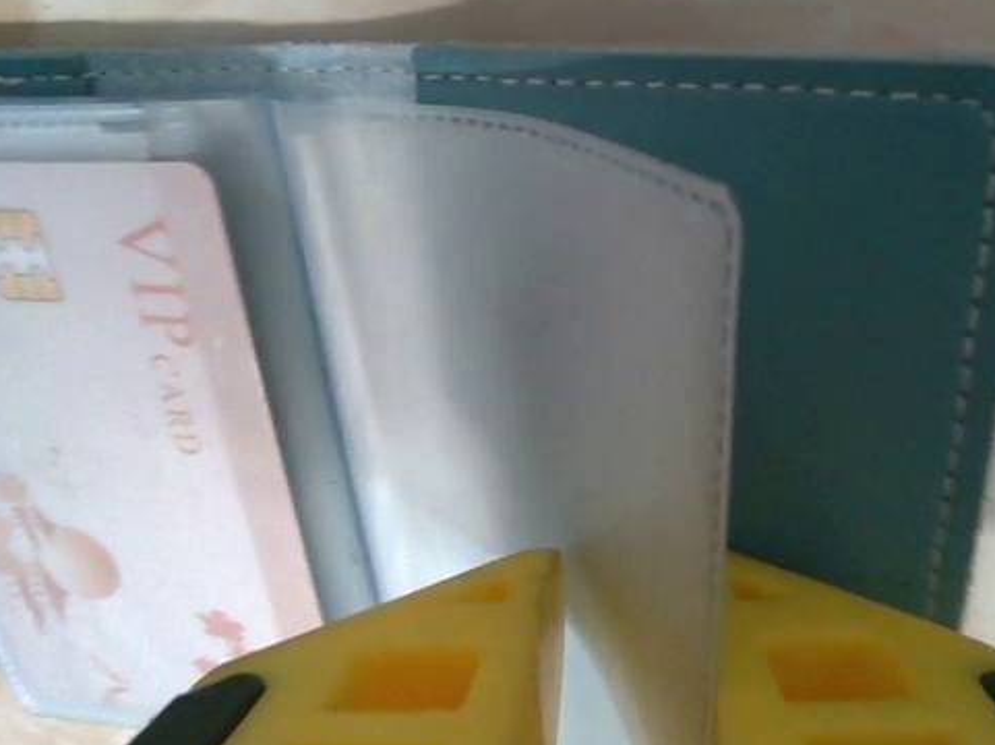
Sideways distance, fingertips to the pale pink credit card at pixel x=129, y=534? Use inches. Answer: Looks like 2.6 inches left.
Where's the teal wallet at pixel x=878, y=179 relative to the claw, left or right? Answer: It's right for the teal wallet at pixel x=878, y=179.
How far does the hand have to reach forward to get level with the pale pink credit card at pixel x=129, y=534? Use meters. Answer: Close to 0.014 meters.
